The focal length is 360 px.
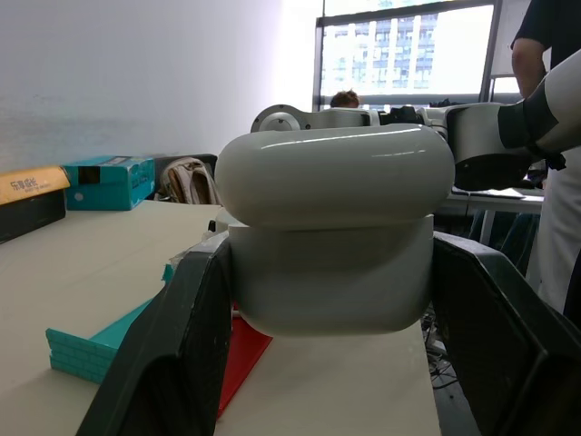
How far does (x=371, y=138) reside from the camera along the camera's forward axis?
74mm

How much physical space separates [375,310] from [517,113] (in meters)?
0.30

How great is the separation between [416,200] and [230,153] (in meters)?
0.04

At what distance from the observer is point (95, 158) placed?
933mm

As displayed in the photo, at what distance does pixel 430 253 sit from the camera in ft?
0.28

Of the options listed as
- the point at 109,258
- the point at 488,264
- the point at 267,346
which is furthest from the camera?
the point at 109,258

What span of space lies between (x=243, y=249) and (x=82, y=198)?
0.82 meters

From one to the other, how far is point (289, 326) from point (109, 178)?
803mm

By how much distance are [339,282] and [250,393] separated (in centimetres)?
21.5

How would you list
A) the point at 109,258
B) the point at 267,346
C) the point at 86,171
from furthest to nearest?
the point at 86,171 → the point at 109,258 → the point at 267,346

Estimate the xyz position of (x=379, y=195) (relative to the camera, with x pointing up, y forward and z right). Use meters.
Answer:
(0.006, 0.074, 0.020)

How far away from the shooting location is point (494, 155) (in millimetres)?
298

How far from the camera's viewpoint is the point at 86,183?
780 mm

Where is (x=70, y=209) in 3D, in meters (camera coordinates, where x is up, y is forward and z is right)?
(0.033, 0.788, -0.469)

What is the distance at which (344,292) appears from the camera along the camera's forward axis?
86mm

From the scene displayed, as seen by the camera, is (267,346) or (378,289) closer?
(378,289)

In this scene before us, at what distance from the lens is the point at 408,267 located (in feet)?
0.28

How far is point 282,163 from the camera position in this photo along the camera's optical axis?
0.07m

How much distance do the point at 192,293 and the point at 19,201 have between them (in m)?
0.69

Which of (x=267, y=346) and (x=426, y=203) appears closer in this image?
(x=426, y=203)

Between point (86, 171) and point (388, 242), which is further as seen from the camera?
point (86, 171)

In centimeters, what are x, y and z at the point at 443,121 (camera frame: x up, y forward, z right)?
(9.4, 32.1, 14.7)

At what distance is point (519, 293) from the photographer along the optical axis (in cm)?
6.3
